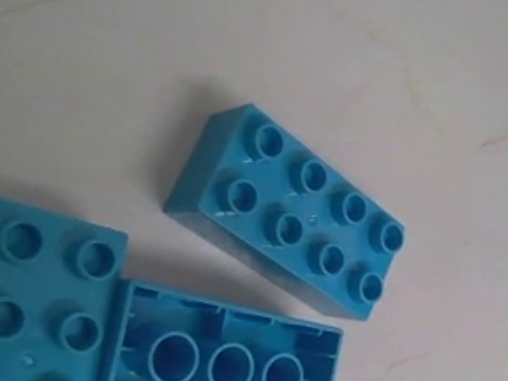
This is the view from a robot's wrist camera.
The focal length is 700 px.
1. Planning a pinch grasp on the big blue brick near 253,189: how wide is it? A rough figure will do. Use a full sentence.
From the image, the width of the big blue brick near 253,189 is estimated at 33 mm.
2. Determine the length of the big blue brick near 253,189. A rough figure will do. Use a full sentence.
From one end to the other, the big blue brick near 253,189 is roughly 66 mm.
